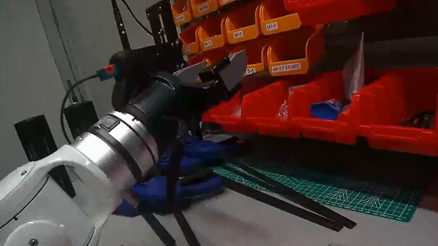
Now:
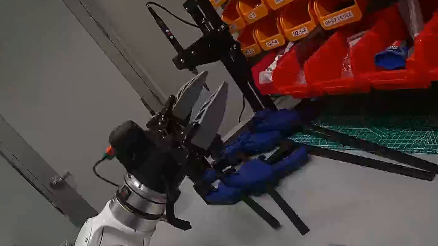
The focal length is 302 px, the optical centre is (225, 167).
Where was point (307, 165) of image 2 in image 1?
[219, 196]
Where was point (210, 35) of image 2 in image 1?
[162, 46]
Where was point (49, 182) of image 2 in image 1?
out of view
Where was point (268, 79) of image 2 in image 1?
hidden
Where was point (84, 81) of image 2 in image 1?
[15, 61]
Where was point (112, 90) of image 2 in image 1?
[41, 80]
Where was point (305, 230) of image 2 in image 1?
out of view
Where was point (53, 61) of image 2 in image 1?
out of view
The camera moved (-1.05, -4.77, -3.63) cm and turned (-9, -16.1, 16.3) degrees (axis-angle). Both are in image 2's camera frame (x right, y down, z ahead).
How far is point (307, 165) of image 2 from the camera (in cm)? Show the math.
In image 1: (219, 196)
Lens distortion: small
Without the rotation = (219, 196) rotated by (9, 16.1, -16.3) degrees = (307, 137)
Parallax in y = 137 - 165 = -28 px
Pixels from centre = 137 - 167 = -30 px
Depth = (focal length · move down - pixels from centre · move ahead) / parallax = (302 · (-4.77) - (-30) · (-3.63)) / (-28) = (-1440.54 - 108.9) / (-28) = -1549.44 / (-28) = 55.3 cm
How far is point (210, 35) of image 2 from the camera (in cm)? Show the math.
In image 1: (162, 46)
Lens distortion: small
Without the rotation = (162, 46) rotated by (9, 16.1, -16.3) degrees = (206, 5)
Parallax in y = 5 - 35 = -30 px
Pixels from centre = 5 - 167 = -162 px
Depth = (focal length · move down - pixels from centre · move ahead) / parallax = (302 · (-4.77) - (-162) · (-3.63)) / (-30) = (-1440.54 - 588.06) / (-30) = -2028.6 / (-30) = 67.6 cm
